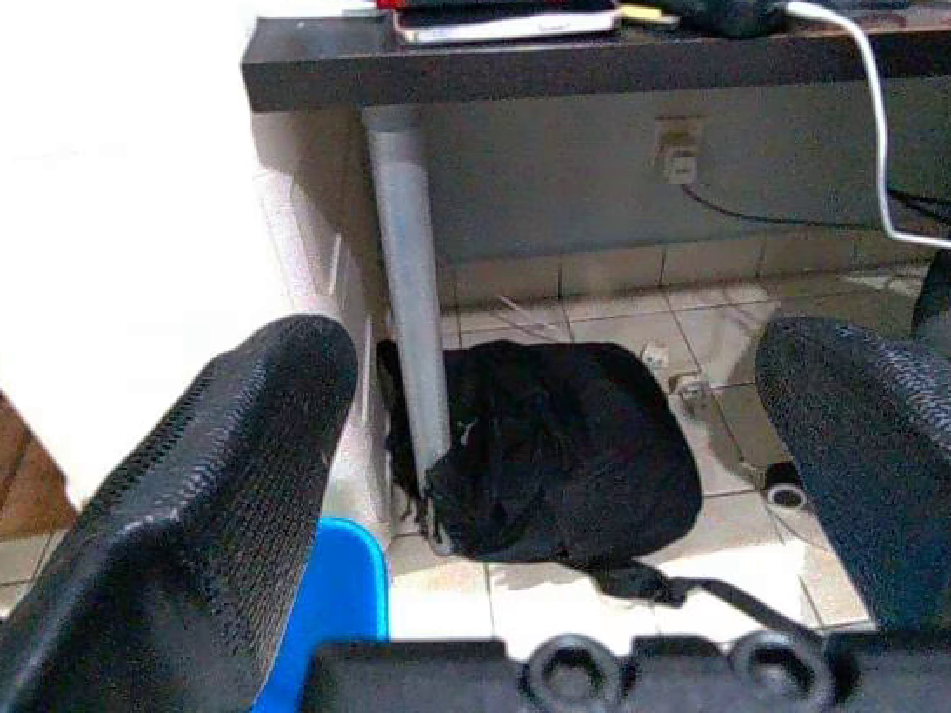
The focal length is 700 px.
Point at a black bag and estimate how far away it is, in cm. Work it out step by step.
Location: (551, 461)
Endpoints: (391, 465), (699, 475)
Size in the image = √((699 - 391)² + (475 - 465)²) = 308 px
Physical size ≈ 38.6 cm
Depth = focal length × physical size / size in the image = 700 × 38.6 / 308 = 87.7 cm
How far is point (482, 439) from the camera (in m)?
0.84
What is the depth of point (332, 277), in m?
0.66
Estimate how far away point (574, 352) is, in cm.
97.2
